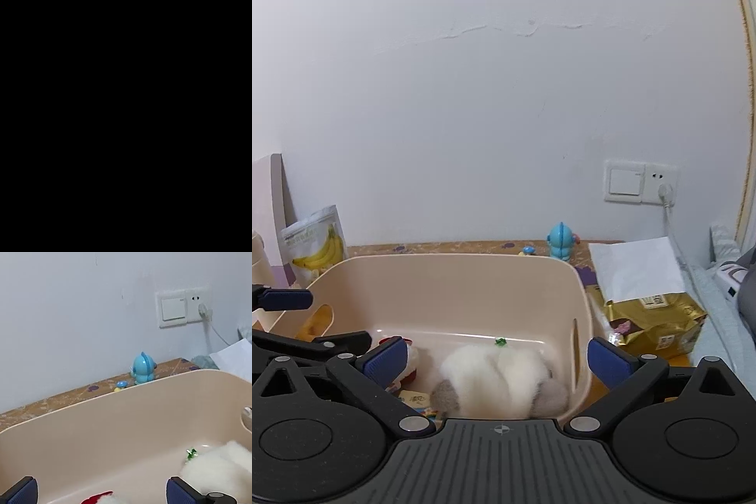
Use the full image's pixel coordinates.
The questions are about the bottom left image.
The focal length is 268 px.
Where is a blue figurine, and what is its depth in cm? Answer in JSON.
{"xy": [143, 368], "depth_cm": 52.7}
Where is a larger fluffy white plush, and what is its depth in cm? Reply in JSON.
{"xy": [228, 469], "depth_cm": 21.8}
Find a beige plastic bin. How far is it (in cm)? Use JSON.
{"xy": [68, 427], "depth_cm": 29.3}
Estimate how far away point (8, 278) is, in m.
0.443
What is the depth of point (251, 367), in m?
0.387
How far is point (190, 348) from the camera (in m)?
0.678
